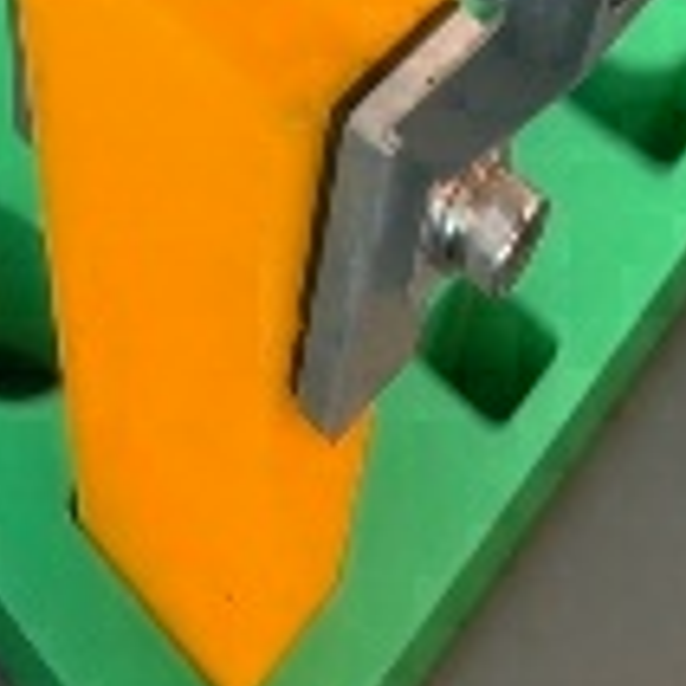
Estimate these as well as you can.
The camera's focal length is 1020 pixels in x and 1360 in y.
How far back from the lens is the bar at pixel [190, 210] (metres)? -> Estimated at 0.125 m.
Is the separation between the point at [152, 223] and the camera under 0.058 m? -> No.
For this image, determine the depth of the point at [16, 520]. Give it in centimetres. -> Maybe 21.1 cm.
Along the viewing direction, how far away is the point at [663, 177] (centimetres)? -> Around 27.7 cm.
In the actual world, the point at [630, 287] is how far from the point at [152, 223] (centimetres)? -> ~15.7 cm
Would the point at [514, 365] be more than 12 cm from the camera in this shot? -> Yes.
